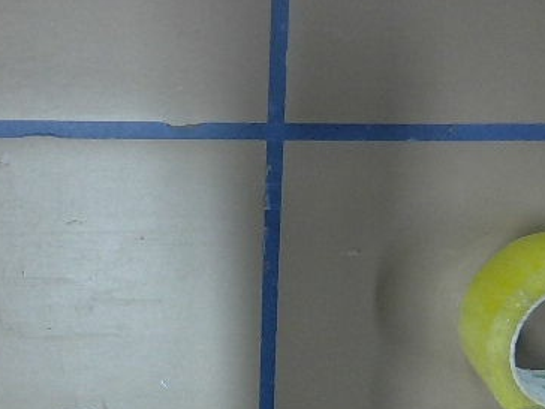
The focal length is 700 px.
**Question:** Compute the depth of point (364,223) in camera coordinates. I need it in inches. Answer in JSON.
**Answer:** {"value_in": 16.5}

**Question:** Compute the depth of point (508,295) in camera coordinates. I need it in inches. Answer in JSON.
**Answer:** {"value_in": 15.3}

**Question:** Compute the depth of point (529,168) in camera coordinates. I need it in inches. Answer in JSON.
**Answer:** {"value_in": 16.5}

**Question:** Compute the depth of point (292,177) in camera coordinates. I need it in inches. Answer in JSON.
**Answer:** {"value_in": 16.1}

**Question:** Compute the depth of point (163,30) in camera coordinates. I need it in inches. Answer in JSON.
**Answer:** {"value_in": 15.2}

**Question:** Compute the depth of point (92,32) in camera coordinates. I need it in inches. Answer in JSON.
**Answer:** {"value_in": 15.1}

